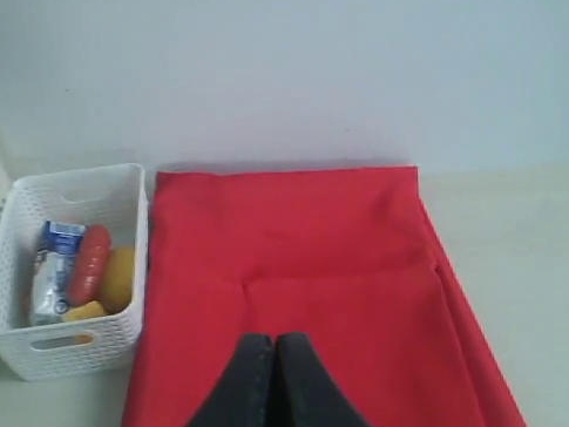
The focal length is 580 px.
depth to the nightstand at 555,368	no nightstand in this image
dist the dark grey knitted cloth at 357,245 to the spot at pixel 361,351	dark grey knitted cloth not visible
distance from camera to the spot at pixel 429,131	26.6 in
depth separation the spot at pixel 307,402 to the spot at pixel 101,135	22.4 in
